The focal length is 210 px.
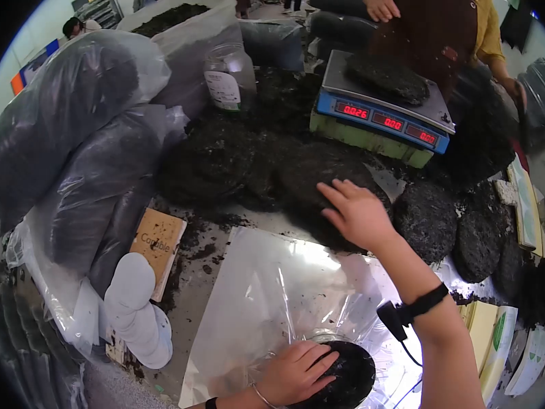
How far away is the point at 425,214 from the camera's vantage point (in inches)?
16.11

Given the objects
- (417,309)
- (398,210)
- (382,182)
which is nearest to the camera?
(417,309)

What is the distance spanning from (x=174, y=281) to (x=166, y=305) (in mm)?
64

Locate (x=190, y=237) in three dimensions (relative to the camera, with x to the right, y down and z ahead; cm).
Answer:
(-19.5, 7.5, 46.7)

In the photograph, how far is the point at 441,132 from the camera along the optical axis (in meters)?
0.36

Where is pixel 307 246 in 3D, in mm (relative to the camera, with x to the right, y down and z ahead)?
(73, 87, 428)

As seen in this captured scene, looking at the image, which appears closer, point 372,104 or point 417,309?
point 417,309

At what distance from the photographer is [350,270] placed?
1.305ft

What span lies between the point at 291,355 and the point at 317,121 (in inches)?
20.84

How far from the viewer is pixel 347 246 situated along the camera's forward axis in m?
0.42

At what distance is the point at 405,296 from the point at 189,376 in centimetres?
46.7

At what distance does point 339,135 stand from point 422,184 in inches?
10.24

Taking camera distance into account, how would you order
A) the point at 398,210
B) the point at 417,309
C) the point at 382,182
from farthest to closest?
1. the point at 382,182
2. the point at 398,210
3. the point at 417,309

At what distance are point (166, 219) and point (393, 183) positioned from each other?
0.59m

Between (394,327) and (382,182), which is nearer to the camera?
(394,327)

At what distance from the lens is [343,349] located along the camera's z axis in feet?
1.08

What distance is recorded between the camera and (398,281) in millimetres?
262

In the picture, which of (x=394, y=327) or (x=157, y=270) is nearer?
(x=394, y=327)

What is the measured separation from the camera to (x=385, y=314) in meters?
0.25

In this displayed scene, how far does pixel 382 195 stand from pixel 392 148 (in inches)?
6.17

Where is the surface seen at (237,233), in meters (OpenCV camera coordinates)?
(-0.076, 0.064, 0.453)

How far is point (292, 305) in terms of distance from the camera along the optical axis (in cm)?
36.0

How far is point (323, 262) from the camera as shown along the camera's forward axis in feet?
1.35
